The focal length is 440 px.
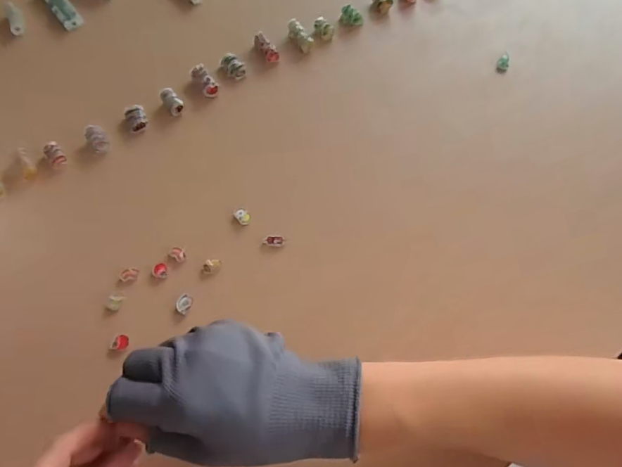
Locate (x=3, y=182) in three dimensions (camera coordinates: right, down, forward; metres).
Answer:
(-0.281, -0.047, 0.405)

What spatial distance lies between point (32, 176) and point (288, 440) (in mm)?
337

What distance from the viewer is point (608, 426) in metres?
0.237

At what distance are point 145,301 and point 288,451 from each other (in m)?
0.172

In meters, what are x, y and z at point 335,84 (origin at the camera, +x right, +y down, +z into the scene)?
(0.025, -0.152, 0.452)

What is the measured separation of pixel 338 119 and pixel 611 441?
329 millimetres

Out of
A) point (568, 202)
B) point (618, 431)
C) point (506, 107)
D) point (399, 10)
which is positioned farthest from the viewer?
point (399, 10)

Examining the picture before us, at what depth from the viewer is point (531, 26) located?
482 mm

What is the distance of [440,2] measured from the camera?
503 mm

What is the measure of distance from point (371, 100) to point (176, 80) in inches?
7.98

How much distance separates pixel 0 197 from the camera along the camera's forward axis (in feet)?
1.311

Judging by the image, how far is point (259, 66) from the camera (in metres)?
0.460

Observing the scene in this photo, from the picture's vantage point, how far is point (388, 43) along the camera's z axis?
0.478 m

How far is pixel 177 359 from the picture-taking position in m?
0.241

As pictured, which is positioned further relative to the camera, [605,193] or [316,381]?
[605,193]

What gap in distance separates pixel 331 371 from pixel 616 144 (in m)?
0.351

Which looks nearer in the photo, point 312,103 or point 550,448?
point 550,448

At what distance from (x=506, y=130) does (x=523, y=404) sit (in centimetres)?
27.2

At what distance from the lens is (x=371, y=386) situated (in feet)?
0.836

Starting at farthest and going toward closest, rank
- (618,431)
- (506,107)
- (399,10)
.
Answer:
(399,10), (506,107), (618,431)

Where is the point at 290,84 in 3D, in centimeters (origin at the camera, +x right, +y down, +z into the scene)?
(-2.1, -15.4, 45.5)

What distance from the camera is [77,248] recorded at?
374mm

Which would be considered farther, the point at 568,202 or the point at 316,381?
the point at 568,202
